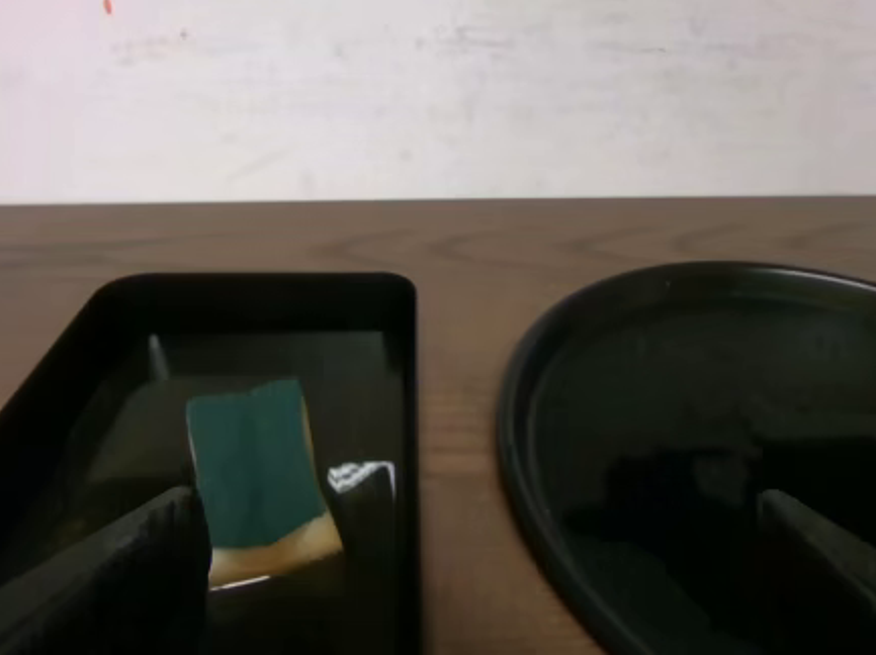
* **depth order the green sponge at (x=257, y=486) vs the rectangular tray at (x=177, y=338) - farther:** The rectangular tray
